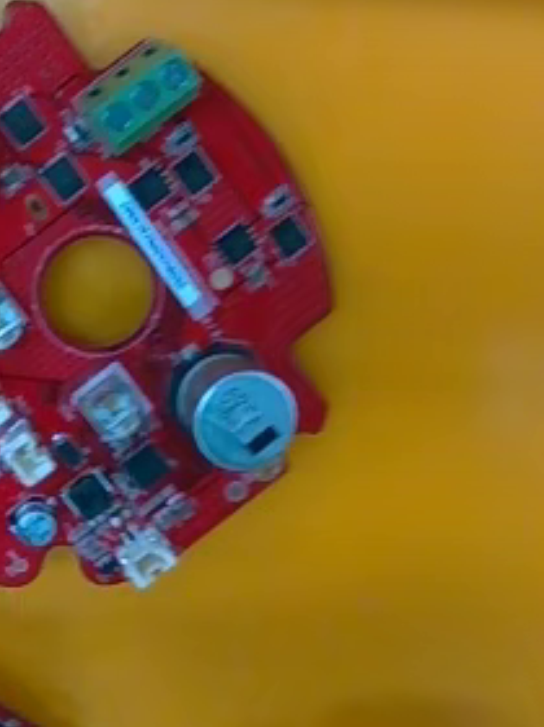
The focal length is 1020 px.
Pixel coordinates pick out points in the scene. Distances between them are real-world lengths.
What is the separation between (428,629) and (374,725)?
0.95 inches

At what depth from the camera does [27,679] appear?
191 millimetres

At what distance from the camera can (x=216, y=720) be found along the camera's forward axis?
201mm

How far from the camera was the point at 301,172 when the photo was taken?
170 millimetres

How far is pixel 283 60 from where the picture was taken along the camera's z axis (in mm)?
164

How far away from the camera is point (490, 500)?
19.6 cm

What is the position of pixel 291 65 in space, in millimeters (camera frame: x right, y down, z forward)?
(3, -47, 165)

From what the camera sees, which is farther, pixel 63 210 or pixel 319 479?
pixel 319 479

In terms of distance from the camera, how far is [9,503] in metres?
0.167

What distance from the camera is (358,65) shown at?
0.546 ft

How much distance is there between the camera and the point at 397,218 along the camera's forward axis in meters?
0.176

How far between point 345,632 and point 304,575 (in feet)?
0.052

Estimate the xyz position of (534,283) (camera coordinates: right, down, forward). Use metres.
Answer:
(0.044, -0.014, 0.183)

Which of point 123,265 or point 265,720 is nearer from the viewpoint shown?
point 123,265

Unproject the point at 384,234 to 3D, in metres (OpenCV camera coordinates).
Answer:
(0.018, -0.021, 0.176)

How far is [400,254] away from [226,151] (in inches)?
1.38

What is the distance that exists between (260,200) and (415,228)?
0.090 feet

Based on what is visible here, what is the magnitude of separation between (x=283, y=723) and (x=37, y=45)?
0.137 metres

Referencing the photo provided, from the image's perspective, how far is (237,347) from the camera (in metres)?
0.172

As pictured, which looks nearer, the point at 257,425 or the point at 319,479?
the point at 257,425

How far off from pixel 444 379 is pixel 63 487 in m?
0.070
